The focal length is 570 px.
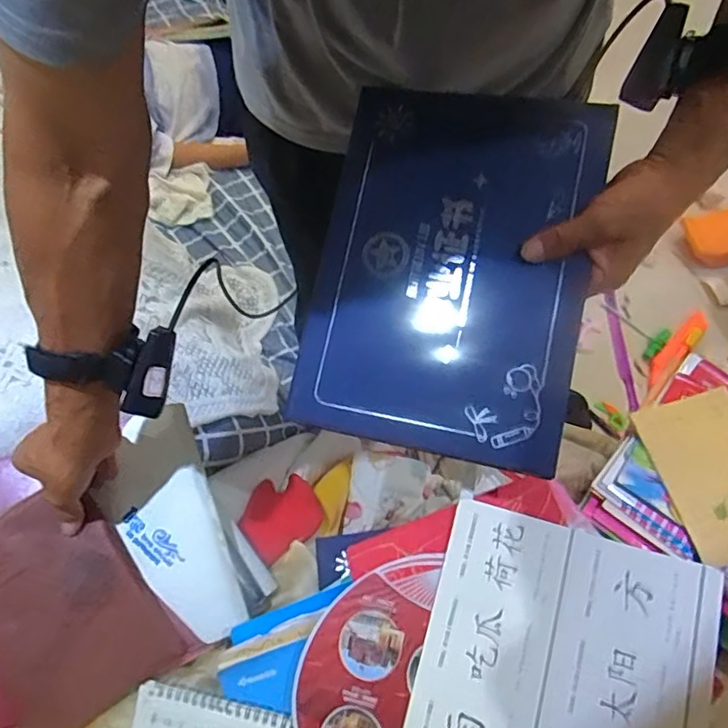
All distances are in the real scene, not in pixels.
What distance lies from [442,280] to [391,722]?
37.5 centimetres

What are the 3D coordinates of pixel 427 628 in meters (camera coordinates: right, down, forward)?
(0.056, 0.232, 0.501)

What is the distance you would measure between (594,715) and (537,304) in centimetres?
33.9

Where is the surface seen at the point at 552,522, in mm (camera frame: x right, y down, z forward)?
(172, 145, 520)

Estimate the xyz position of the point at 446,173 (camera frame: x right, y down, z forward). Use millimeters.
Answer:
(73, -168, 504)

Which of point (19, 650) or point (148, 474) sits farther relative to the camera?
point (148, 474)

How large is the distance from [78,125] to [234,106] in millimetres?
1297

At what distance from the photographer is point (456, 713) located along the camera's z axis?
18.70 inches

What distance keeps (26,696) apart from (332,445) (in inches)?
22.84

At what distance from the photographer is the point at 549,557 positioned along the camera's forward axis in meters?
0.509

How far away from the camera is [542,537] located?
515mm

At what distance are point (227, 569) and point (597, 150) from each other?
548 mm

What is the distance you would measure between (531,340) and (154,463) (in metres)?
0.432

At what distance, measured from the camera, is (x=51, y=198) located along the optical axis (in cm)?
35.7

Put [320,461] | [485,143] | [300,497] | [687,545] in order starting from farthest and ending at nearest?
[320,461] > [300,497] > [687,545] > [485,143]

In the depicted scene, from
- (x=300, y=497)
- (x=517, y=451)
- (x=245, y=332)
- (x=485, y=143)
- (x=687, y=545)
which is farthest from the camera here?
(x=245, y=332)

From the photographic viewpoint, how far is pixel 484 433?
462mm

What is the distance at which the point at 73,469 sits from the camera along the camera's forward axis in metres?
0.492

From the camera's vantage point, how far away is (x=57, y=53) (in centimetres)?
27.8

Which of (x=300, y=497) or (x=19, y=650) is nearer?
(x=19, y=650)

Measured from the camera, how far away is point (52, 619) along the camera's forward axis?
1.803ft

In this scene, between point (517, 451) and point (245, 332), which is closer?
point (517, 451)

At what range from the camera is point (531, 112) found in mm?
497
